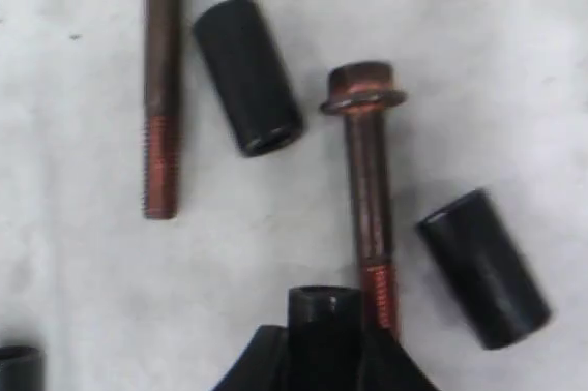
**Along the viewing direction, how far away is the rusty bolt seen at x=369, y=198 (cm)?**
About 12.8 cm from the camera.

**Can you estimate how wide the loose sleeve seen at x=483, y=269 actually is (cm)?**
That'd be about 1.8 cm.

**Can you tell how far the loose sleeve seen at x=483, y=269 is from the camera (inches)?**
It's roughly 4.6 in from the lens.

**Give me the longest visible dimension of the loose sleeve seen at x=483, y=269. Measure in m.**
around 0.035 m

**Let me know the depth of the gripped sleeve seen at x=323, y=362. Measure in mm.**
It's 112 mm away.

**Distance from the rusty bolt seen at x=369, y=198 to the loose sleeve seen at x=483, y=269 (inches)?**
That's roughly 1.3 in.

